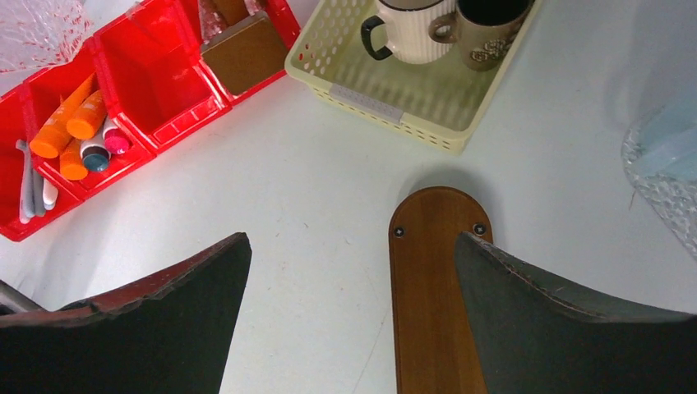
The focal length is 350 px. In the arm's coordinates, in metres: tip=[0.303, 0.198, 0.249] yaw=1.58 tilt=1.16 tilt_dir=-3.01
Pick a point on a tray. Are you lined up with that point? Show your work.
Tray: pixel (431, 304)
Spot straight below the gripper: (412, 269)
Error right in the image ≈ 0.018 m
Error up in the image ≈ -0.034 m
Image right, in the arm's axes = (cos(yaw), sin(yaw)) = (cos(1.58), sin(1.58)) = (-0.009, 1.000)
Image up, in the arm's axes = (-sin(yaw), cos(yaw)) = (-1.000, -0.009)
Move = error right · image right + error up · image up = 0.018 · (-0.009, 1.000) + (-0.034) · (-1.000, -0.009) = (0.034, 0.018) m
New position = tip + move = (0.303, 0.198) + (0.034, 0.018) = (0.337, 0.216) m
Distance to move = √(0.034² + 0.018²) = 0.038 m
Lined up (within 0.02 m)? 0.038 ≥ 0.02, so no
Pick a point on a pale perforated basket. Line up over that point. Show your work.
Pale perforated basket: pixel (394, 91)
Spot straight below the gripper: (412, 269)
Error right in the image ≈ -0.013 m
Error up in the image ≈ 0.210 m
Image right, in the arm's axes = (cos(yaw), sin(yaw)) = (cos(1.58), sin(1.58)) = (-0.009, 1.000)
Image up, in the arm's axes = (-sin(yaw), cos(yaw)) = (-1.000, -0.009)
Move = error right · image right + error up · image up = -0.013 · (-0.009, 1.000) + 0.210 · (-1.000, -0.009) = (-0.210, -0.015) m
New position = tip + move = (0.303, 0.198) + (-0.210, -0.015) = (0.093, 0.183) m
Distance to move = √((-0.210)² + (-0.015)²) = 0.211 m
Lined up before the move (within 0.02 m)? 0.211 ≥ 0.02, so no
